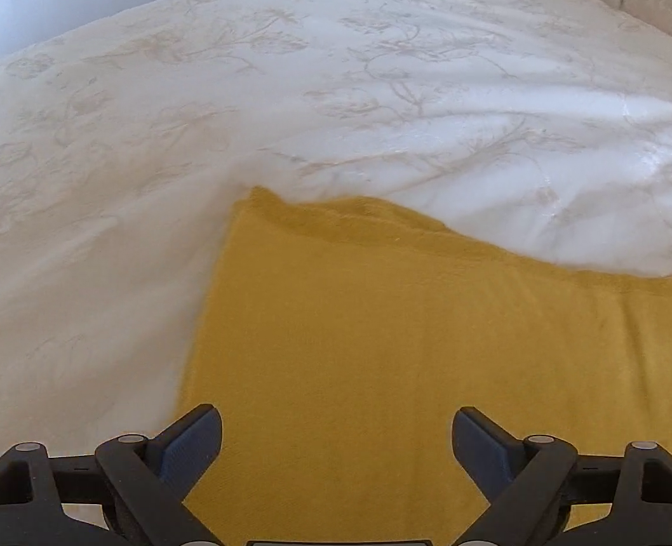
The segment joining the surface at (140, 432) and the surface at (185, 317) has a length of 6.6 cm.
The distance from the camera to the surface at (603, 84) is 51.2 cm.
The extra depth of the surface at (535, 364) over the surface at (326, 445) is 3.9 cm.
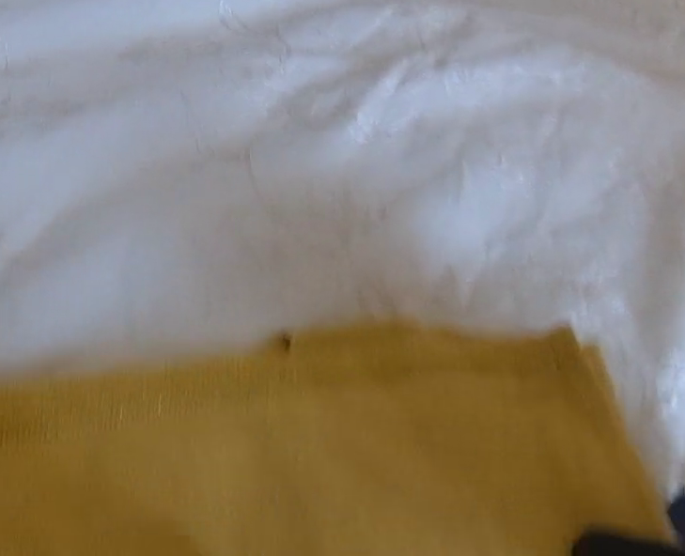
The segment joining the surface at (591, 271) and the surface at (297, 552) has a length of 23.9 cm.
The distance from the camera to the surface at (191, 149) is 31.4 cm.
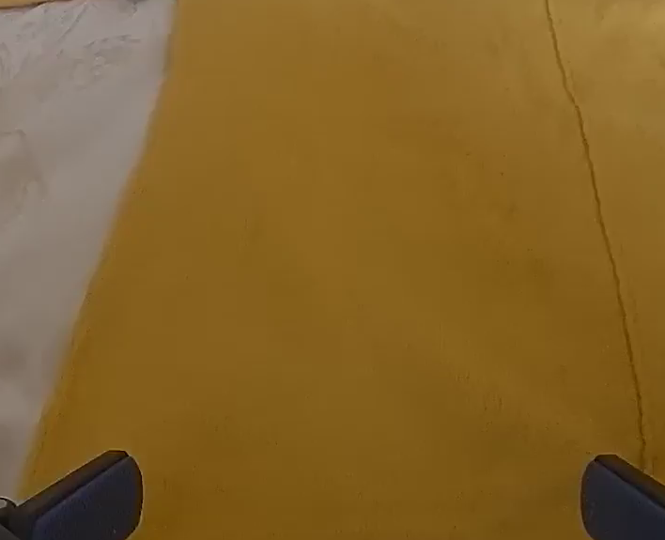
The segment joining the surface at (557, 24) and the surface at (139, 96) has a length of 23.1 cm.
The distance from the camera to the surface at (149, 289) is 27.7 cm.
